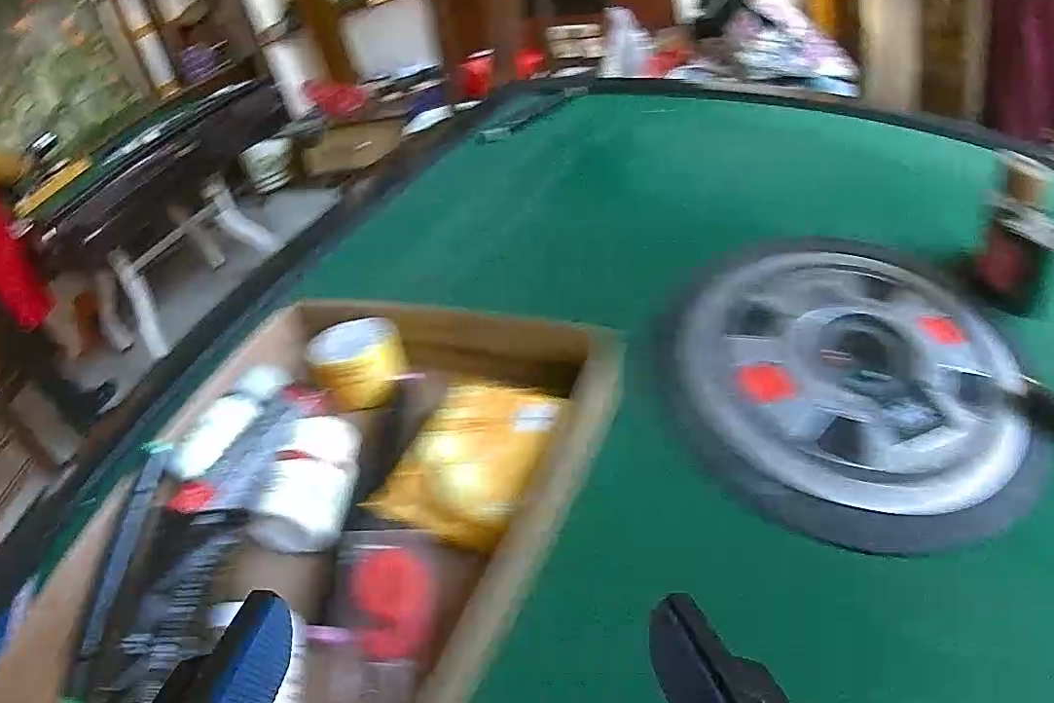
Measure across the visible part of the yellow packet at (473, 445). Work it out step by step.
True span ≈ 7.0 cm
Opposite edges: (427, 532), (506, 385)
Span in the image = √((506 - 427)² + (532 - 385)²) = 167 px
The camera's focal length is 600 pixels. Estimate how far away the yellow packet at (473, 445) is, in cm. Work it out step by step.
Distance from the camera = focal length × true span / span in the image = 600 × 7.0 / 167 = 25.1 cm
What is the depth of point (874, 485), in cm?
20.7
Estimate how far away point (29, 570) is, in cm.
30.5
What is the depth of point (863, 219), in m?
0.33
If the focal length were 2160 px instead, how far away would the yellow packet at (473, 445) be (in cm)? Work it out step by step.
Distance from the camera = focal length × true span / span in the image = 2160 × 7.0 / 167 = 90.5 cm
